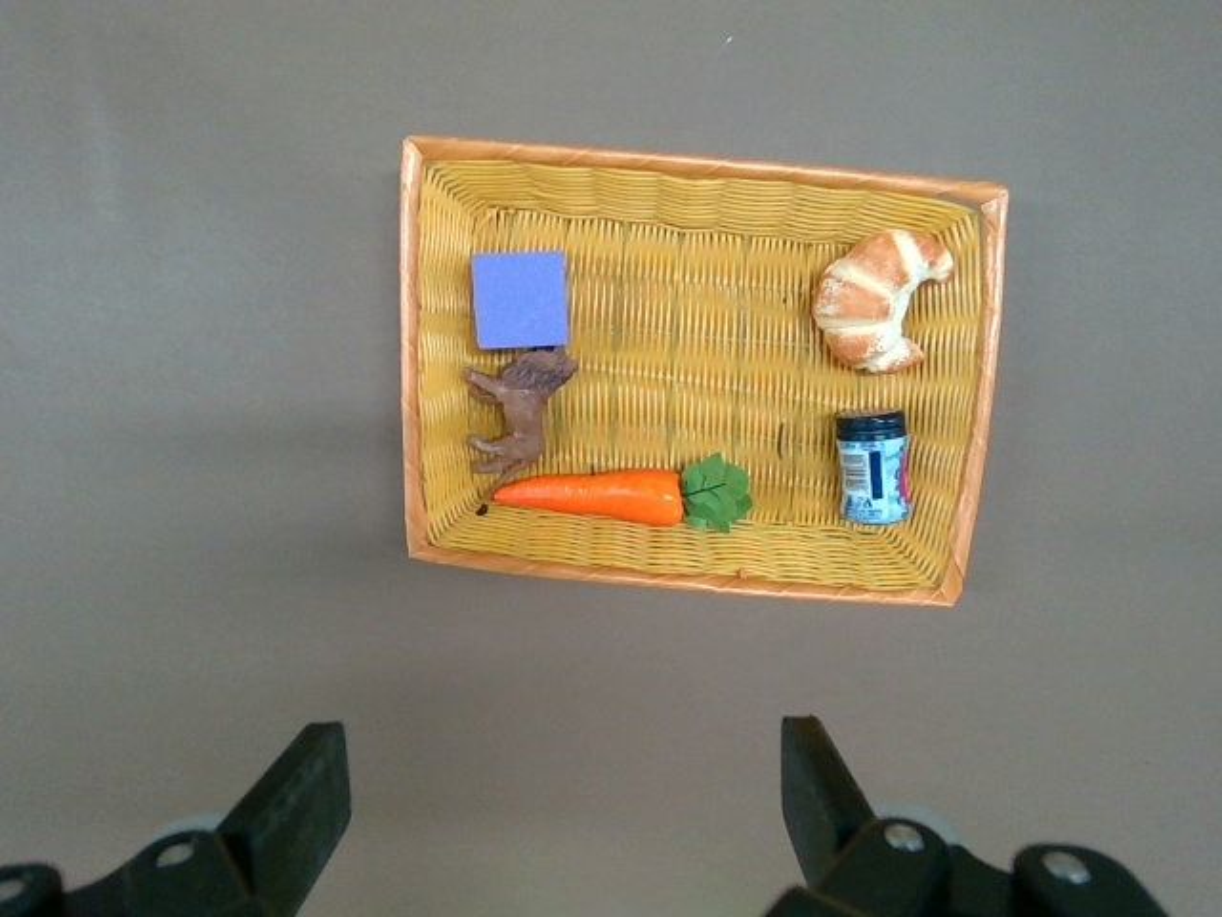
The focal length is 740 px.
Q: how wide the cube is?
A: 0.060 m.
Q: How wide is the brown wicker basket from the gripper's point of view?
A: 0.392 m.
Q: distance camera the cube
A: 0.480 m.
